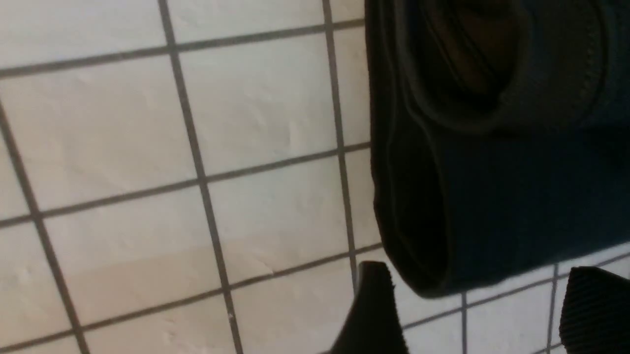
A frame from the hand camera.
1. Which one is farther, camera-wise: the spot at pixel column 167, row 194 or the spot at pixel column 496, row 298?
the spot at pixel column 496, row 298
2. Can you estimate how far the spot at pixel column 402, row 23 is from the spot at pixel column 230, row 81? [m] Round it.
about 0.05 meters
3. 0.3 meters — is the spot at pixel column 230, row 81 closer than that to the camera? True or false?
true
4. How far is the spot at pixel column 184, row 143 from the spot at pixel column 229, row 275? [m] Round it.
about 0.05 meters
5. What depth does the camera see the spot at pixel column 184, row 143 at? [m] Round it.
about 0.13 meters
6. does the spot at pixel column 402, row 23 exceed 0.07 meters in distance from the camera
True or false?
true
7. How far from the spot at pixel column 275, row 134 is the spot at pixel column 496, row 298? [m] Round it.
about 0.12 meters
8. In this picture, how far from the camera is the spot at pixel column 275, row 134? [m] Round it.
about 0.14 meters
